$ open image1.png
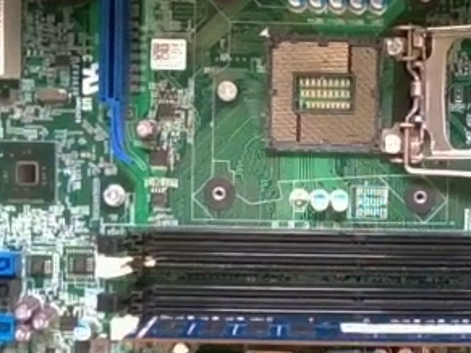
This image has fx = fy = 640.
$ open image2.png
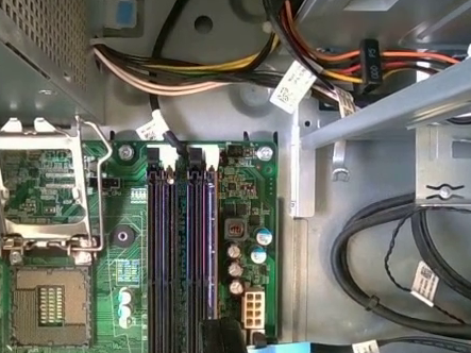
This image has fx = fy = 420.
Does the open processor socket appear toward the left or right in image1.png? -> right
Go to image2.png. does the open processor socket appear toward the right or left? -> left
